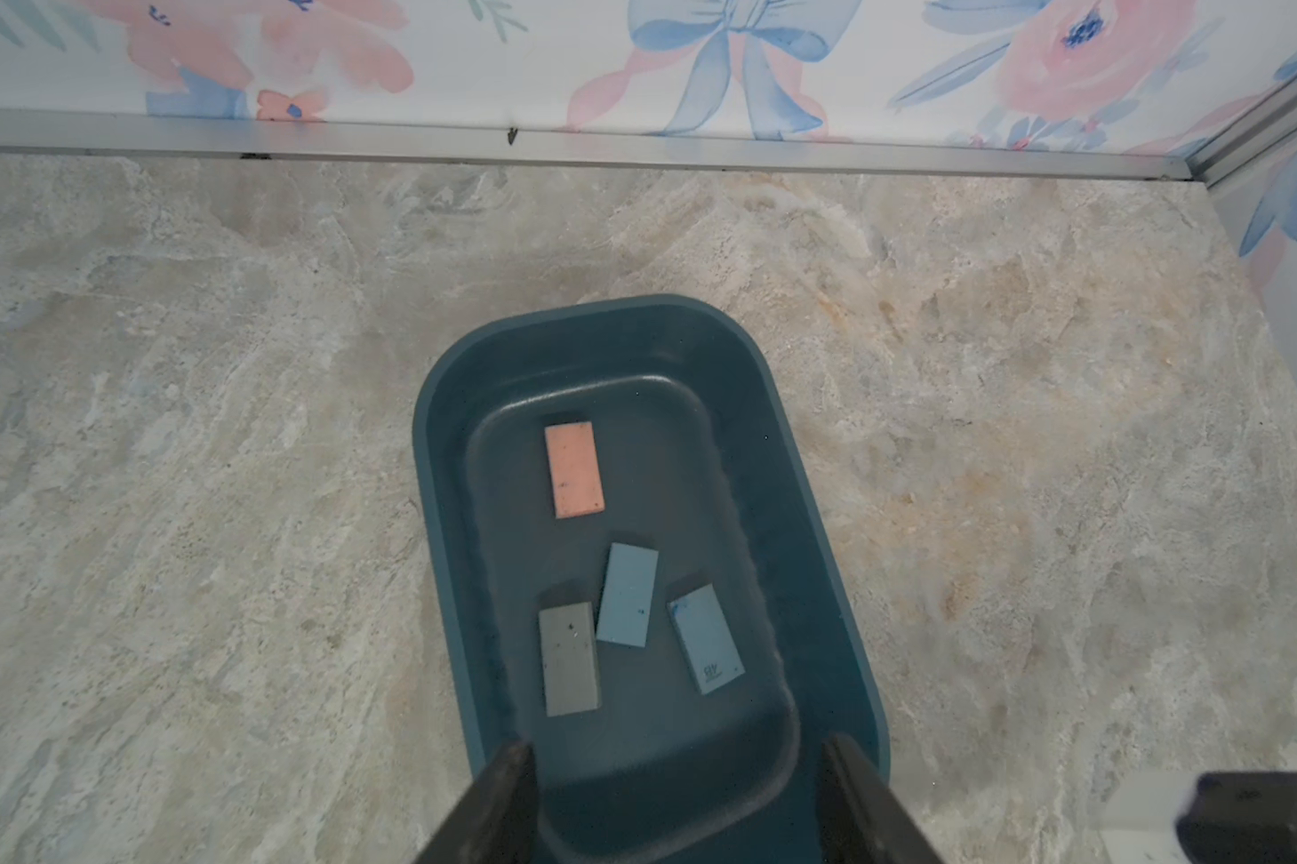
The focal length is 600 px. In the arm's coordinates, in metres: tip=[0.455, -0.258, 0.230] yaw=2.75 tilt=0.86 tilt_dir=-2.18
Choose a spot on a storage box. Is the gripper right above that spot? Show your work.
Storage box: at (784, 541)
Going straight down, the gripper lands at: (576, 697)
Error right in the picture ≈ 0.096 m
Error up in the picture ≈ 0.067 m
Picture right, in the arm's axes = (cos(yaw), sin(yaw)) = (cos(2.75), sin(2.75)) = (-0.924, 0.382)
Picture up, in the arm's axes = (-sin(yaw), cos(yaw)) = (-0.382, -0.924)
Move = error right · picture right + error up · picture up = 0.096 · (-0.924, 0.382) + 0.067 · (-0.382, -0.924) = (-0.114, -0.025) m
Target = tip + move = (0.455, -0.258) + (-0.114, -0.025) = (0.341, -0.283) m
Distance to move = √((-0.114)² + (-0.025)²) = 0.117 m
Lined up (within 0.02 m)? 0.117 ≥ 0.02, so no
